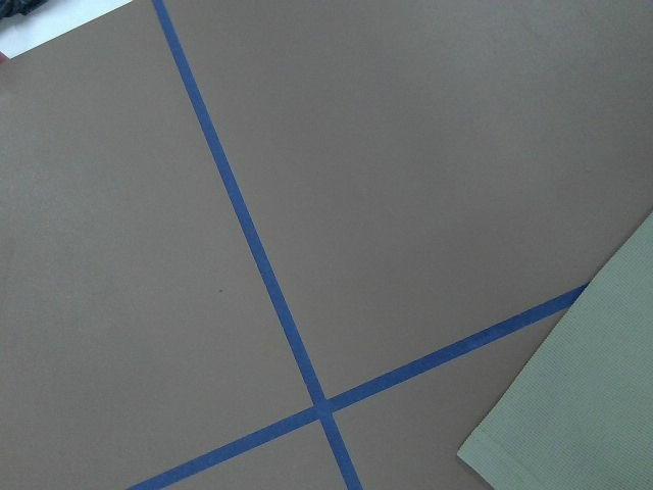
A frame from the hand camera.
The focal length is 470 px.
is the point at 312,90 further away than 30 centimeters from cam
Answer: yes
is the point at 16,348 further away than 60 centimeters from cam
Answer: no
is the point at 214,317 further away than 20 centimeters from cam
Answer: yes
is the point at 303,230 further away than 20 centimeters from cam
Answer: yes
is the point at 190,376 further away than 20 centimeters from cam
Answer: yes
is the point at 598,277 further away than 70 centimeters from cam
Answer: no
